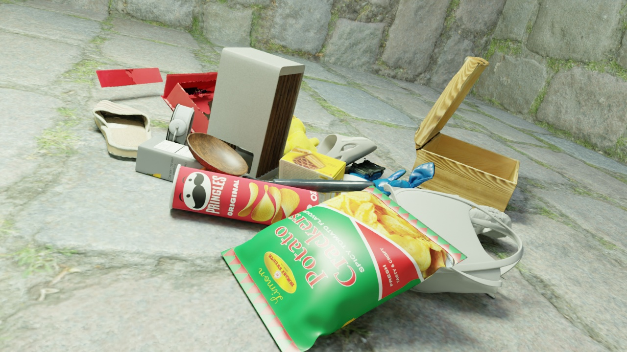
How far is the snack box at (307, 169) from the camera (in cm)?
81.8
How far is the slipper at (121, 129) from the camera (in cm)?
89.6
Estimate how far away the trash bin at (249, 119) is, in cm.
85.4
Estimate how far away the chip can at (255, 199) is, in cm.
70.3
